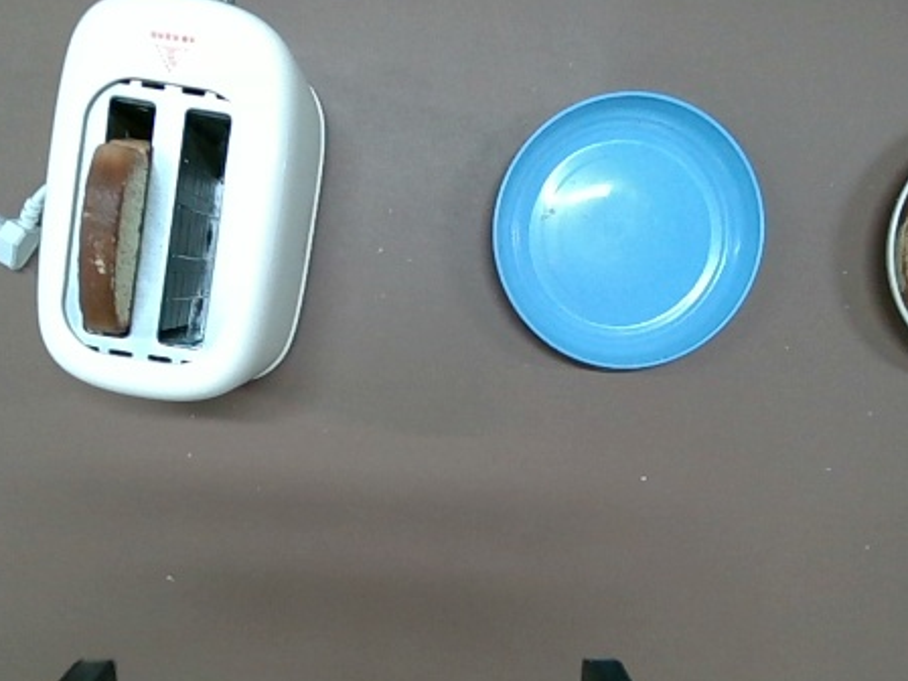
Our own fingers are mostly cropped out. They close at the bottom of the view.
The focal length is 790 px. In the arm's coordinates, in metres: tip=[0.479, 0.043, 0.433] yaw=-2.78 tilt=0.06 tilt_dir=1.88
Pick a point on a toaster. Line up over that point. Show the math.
Toaster: pixel (177, 76)
Going straight down, the gripper lands at: (391, 375)
Offset right in the image ≈ -0.109 m
Offset up in the image ≈ 0.188 m
Image right, in the arm's axes = (cos(yaw), sin(yaw)) = (cos(-2.78), sin(-2.78)) = (-0.935, -0.354)
Image up, in the arm's axes = (-sin(yaw), cos(yaw)) = (0.354, -0.935)
Move = offset right × image right + offset up × image up = -0.109 × (-0.935, -0.354) + 0.188 × (0.354, -0.935) = (0.168, -0.137) m
New position = tip + move = (0.479, 0.043) + (0.168, -0.137) = (0.647, -0.094) m
Length of the move = √(0.168² + (-0.137)²) = 0.217 m
Lined up before the move (within 0.02 m)? 0.217 ≥ 0.02, so no
